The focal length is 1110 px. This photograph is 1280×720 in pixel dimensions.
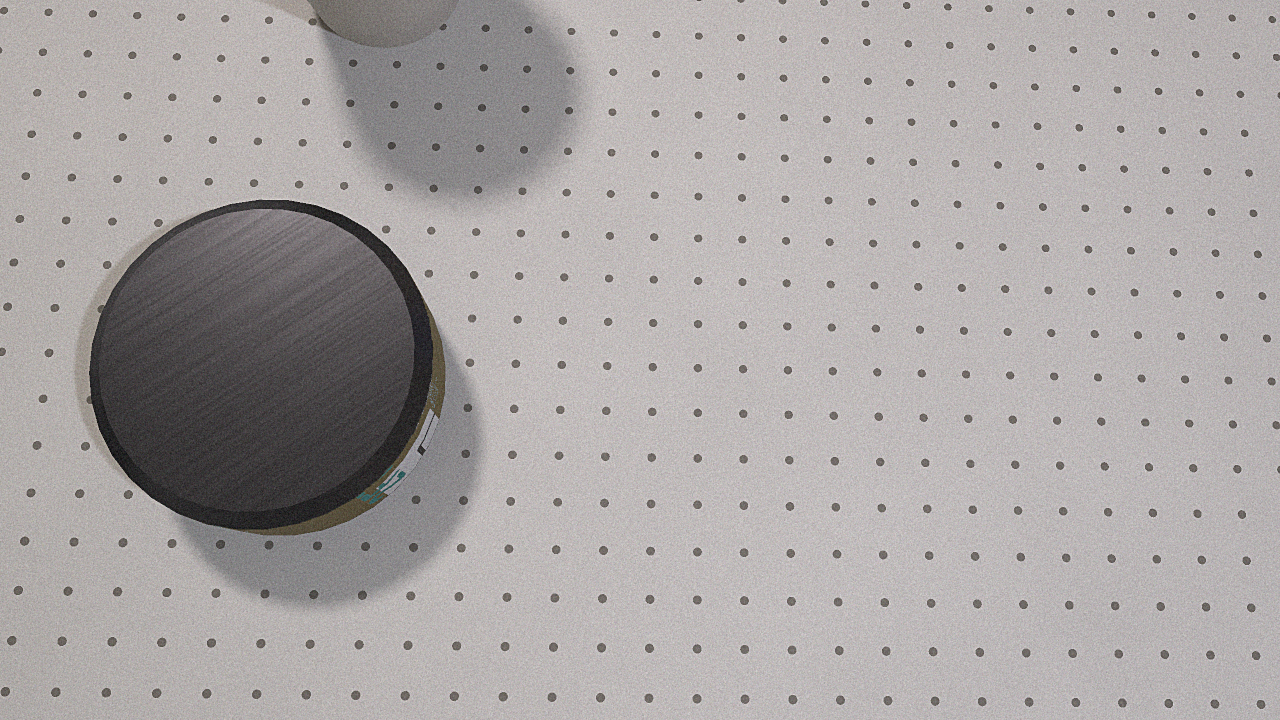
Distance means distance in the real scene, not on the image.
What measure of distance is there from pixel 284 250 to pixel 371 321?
0.029 meters

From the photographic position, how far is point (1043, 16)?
0.346 metres

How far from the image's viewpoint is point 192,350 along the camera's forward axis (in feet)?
0.904

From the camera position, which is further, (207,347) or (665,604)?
(665,604)

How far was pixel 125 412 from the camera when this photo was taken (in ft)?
0.891

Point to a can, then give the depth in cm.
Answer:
[267,369], 27.6 cm

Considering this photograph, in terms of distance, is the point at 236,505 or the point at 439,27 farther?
the point at 439,27

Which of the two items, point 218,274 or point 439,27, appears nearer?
point 218,274

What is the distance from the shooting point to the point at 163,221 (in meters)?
0.318

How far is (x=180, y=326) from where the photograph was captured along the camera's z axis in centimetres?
27.7

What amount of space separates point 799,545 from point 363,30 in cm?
19.2

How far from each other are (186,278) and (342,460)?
0.202ft

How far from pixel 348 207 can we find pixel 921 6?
0.606 ft

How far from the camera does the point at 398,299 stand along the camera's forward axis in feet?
0.922

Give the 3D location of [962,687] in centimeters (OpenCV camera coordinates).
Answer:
(8.7, 8.9, 30.2)

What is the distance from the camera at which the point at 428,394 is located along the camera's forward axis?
0.923ft

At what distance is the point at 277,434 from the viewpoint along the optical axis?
10.72 inches

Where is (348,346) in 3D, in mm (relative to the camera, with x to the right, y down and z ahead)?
(-73, -3, 278)
